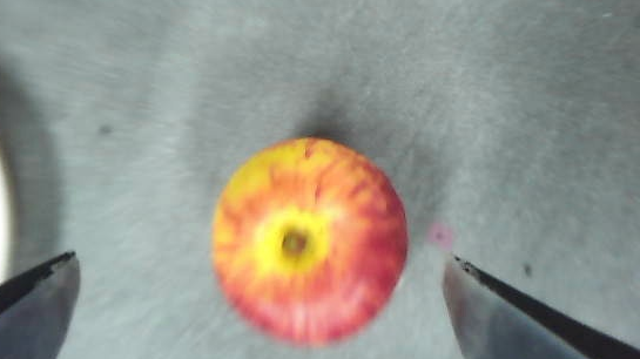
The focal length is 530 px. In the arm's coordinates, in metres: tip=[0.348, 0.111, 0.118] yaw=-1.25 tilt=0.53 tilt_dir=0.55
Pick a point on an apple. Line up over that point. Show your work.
Apple: pixel (309, 230)
Going straight down, the gripper lands at: (288, 261)
Gap right in the picture ≈ 0.007 m
Gap up in the picture ≈ 0.010 m
Picture right, in the arm's axes = (cos(yaw), sin(yaw)) = (cos(-1.25), sin(-1.25)) = (0.315, -0.949)
Picture up, in the arm's axes = (-sin(yaw), cos(yaw)) = (0.949, 0.315)
Move = gap right × picture right + gap up × picture up = 0.007 × (0.315, -0.949) + 0.010 × (0.949, 0.315) = (0.012, -0.003) m
Goal = tip + move = (0.348, 0.111) + (0.012, -0.003) = (0.360, 0.108) m
Distance to move = √(0.012² + (-0.003)²) = 0.012 m
Lined up already (within 0.02 m)? 0.012 < 0.02, so yes
